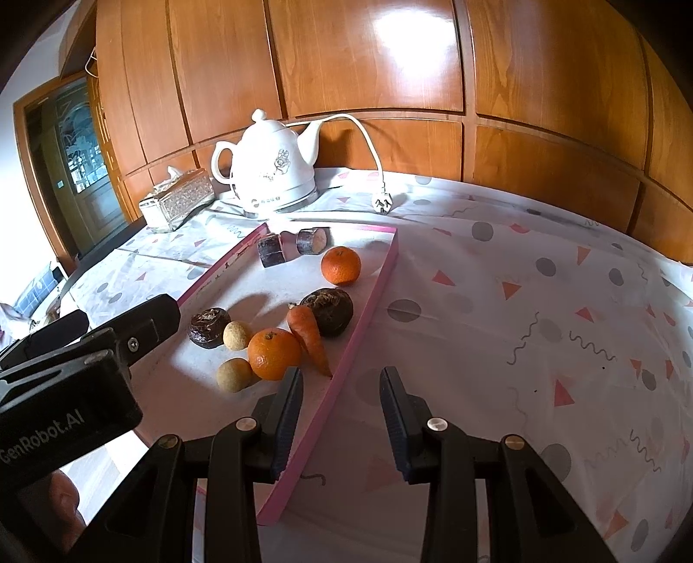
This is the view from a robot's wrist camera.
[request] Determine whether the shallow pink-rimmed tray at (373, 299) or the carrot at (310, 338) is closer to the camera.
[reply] the carrot
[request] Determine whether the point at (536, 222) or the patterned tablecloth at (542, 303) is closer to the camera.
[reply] the patterned tablecloth at (542, 303)
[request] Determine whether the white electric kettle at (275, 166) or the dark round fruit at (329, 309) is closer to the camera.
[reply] the dark round fruit
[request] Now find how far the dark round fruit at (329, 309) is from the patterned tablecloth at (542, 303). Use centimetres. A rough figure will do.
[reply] approx. 22 cm
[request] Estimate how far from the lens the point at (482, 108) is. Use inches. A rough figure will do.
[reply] approx. 12 in
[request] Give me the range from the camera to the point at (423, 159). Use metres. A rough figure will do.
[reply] approx. 0.42 m
